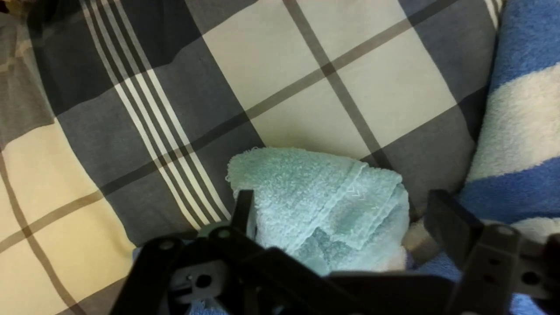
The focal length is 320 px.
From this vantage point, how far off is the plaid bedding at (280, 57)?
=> 271 mm
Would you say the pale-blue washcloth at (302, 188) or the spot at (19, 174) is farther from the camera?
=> the spot at (19, 174)
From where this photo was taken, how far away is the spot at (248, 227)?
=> 129 mm
